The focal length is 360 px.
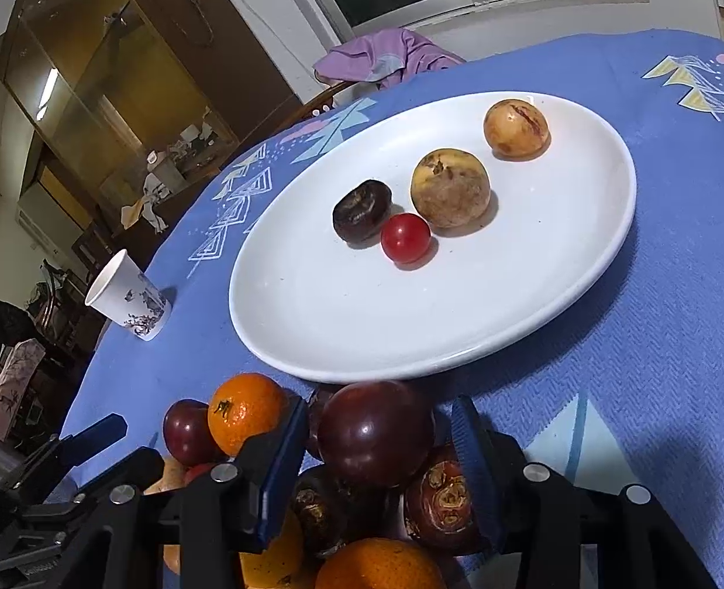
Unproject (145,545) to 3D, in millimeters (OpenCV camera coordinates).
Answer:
(-48, 52, 52)

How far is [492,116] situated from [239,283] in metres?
0.198

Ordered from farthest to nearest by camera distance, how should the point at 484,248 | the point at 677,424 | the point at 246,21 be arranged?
1. the point at 246,21
2. the point at 484,248
3. the point at 677,424

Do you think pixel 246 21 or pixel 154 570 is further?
pixel 246 21

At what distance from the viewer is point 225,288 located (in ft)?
1.034

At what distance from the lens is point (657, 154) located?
165 mm

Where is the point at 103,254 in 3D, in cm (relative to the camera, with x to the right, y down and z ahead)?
(-137.0, -22.6, 154.4)

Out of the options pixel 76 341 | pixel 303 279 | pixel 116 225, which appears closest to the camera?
pixel 303 279

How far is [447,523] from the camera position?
0.317 ft

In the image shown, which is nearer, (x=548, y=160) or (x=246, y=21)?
(x=548, y=160)

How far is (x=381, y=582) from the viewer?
0.251 feet

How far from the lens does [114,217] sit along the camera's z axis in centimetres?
160.6

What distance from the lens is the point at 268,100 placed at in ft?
3.909

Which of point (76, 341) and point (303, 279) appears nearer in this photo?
point (303, 279)

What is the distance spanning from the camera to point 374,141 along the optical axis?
295 millimetres

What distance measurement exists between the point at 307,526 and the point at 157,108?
1.564 m

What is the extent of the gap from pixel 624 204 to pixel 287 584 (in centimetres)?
20.0

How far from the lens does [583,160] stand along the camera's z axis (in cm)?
17.3

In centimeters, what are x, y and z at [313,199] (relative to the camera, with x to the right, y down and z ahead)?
(-4.1, -7.9, 29.1)

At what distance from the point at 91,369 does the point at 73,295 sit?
348.1 centimetres

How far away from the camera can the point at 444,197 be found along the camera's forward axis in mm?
177

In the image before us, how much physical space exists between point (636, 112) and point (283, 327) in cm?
30.8

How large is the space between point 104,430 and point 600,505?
0.909 feet
